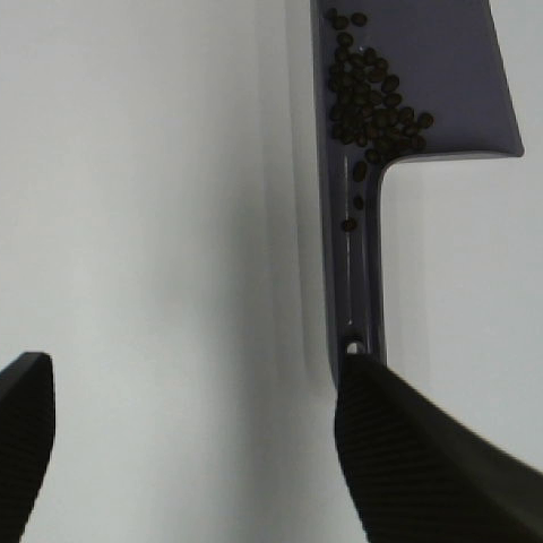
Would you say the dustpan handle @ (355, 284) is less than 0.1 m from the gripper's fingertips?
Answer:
No
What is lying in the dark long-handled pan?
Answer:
Small dark brown beans
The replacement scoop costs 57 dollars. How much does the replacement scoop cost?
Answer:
The replacement scoop costs 57 dollars.
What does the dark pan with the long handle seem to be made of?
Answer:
Plastic
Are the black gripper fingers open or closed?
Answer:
The gripper fingers are open, with a wide gap between them.
